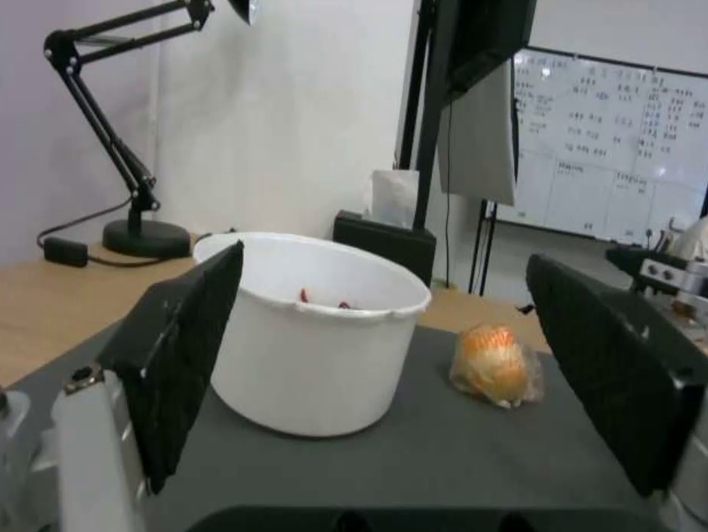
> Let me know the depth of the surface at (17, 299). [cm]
42.4 centimetres
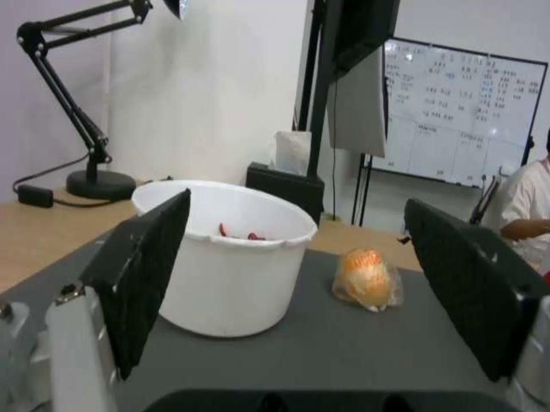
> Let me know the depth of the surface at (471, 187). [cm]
288.1 centimetres
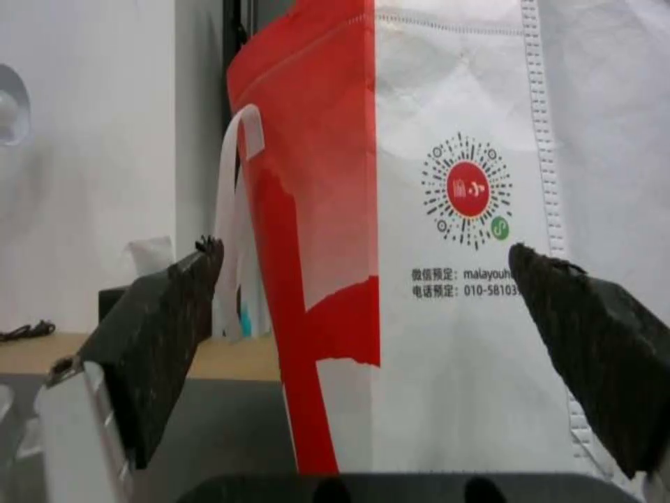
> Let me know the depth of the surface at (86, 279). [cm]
85.8 centimetres
